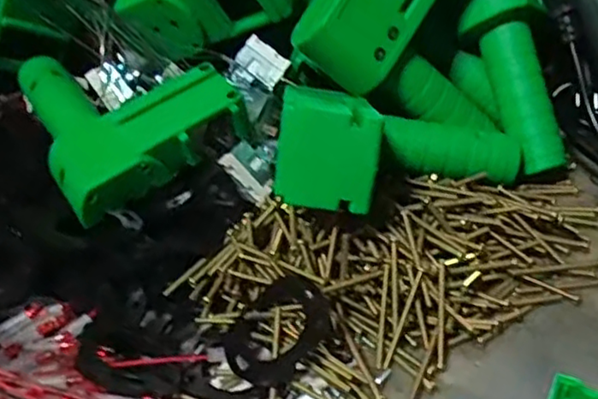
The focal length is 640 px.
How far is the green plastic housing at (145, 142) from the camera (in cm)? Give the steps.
Opposite edges: (26, 102), (242, 103)
Physical span ≈ 13.7 cm
Apparent span = √((242 − 26)² + (103 − 102)²) = 216 px
Distance from the camera = focal length × physical span ÷ apparent span = 640 × 13.7 ÷ 216 = 40.6 cm
